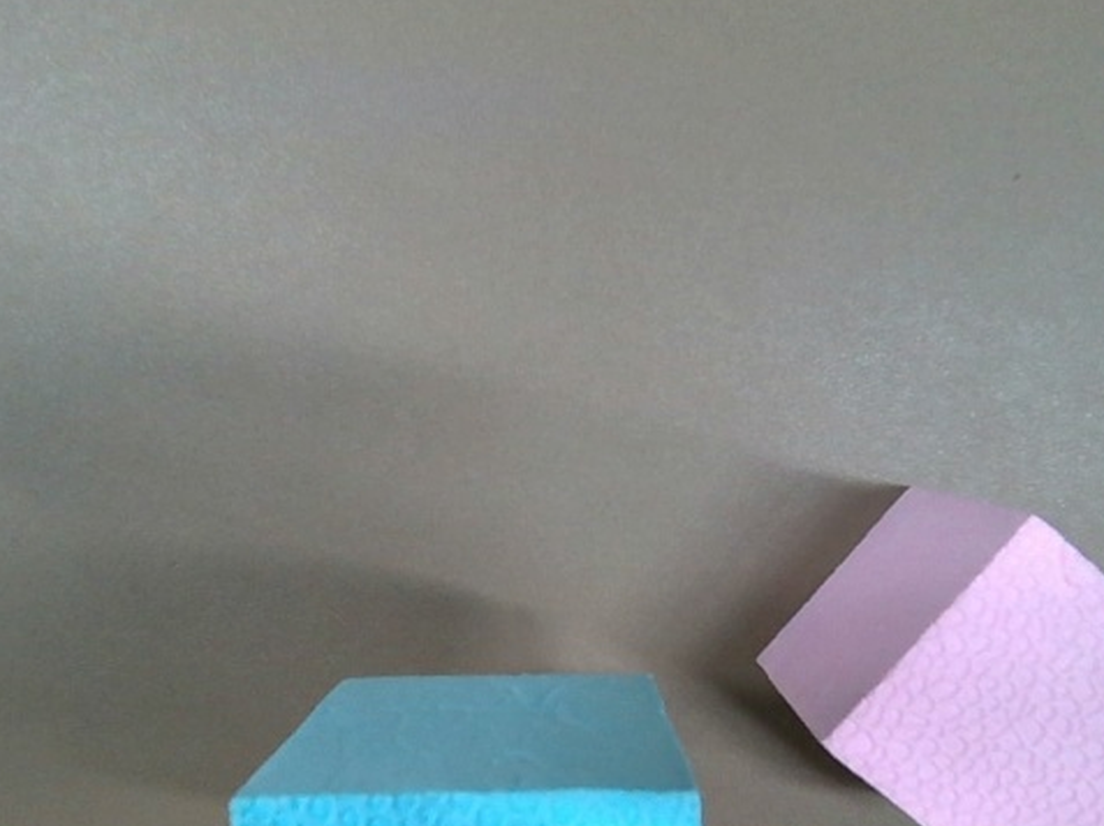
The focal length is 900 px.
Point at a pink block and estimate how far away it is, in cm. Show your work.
Position in the image: (970, 665)
Endpoints: (901, 809), (1103, 576)
Size in pixels = √((1103 − 901)² + (809 − 576)²) = 308 px
True size ≈ 5.7 cm
Distance from the camera = focal length × true size / size in pixels = 900 × 5.7 / 308 = 16.7 cm
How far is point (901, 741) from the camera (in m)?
0.170
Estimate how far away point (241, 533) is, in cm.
23.2
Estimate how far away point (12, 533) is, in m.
0.234
